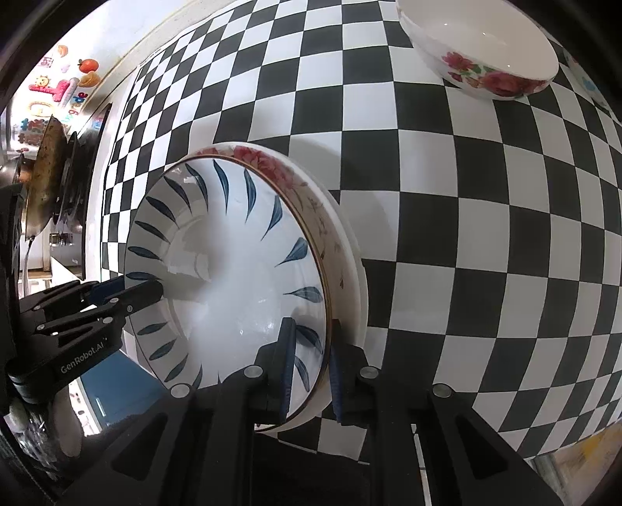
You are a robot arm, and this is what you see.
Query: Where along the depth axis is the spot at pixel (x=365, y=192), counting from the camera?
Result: Roughly 14.0 centimeters from the viewpoint.
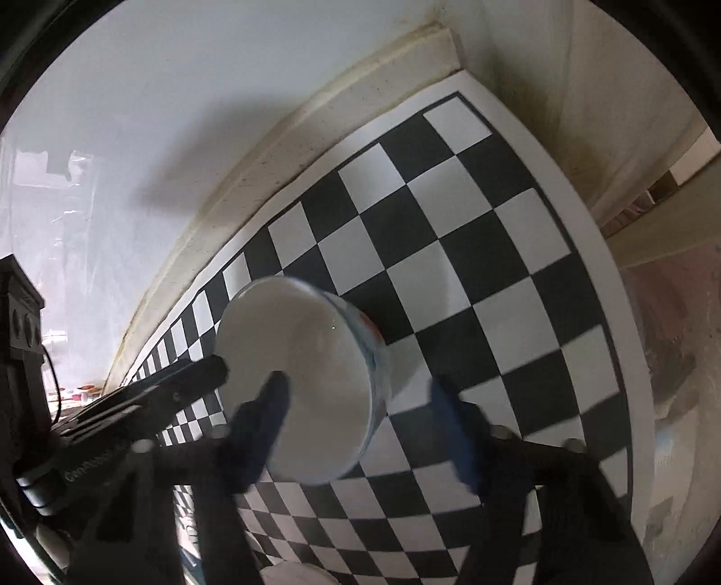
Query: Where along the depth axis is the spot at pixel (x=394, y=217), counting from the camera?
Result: Roughly 17.8 centimeters from the viewpoint.
